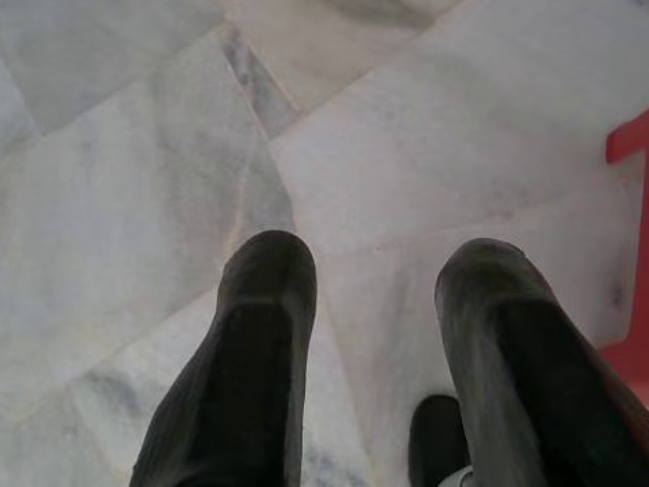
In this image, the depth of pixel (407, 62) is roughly 29.4 inches.
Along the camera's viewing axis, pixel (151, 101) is 31.4 inches out.
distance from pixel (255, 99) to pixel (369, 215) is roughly 9.1 inches
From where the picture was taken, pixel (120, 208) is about 30.2 inches away.
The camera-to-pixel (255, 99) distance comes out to 30.3 inches.
